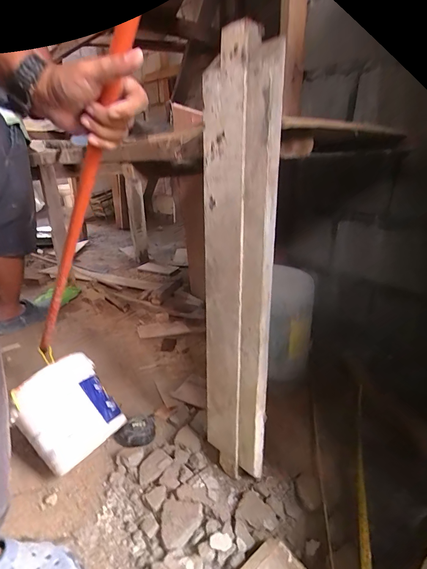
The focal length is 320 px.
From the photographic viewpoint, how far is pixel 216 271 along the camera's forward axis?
0.596 meters

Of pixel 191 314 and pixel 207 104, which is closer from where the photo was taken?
pixel 207 104

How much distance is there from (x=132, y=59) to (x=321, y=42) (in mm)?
831

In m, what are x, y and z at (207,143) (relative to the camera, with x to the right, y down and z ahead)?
(-0.010, -0.236, 0.533)

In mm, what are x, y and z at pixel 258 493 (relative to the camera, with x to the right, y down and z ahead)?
(94, 434, 666)

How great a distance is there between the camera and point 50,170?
1516mm

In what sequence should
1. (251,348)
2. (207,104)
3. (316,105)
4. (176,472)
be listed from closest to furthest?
1. (207,104)
2. (251,348)
3. (176,472)
4. (316,105)

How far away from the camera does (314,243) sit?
1206 millimetres

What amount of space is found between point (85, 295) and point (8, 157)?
702 millimetres

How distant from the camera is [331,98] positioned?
3.168 feet

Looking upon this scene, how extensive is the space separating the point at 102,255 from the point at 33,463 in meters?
1.738

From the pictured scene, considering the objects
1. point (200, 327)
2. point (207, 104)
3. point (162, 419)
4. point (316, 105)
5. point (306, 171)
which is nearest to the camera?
point (207, 104)

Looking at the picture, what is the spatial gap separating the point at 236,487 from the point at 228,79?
0.766 meters

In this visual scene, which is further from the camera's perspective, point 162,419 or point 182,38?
point 182,38

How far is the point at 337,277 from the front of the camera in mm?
1144

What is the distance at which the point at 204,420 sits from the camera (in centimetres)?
81.8

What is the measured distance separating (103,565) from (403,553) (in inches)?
21.00

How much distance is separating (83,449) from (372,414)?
0.824 meters

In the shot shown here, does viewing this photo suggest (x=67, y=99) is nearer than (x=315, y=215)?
Yes

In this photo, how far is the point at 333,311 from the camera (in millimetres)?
1173

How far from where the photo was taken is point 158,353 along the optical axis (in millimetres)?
1145

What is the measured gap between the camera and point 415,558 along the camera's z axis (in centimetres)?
55.5

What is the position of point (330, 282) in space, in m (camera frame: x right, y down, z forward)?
(0.428, -0.007, 1.172)
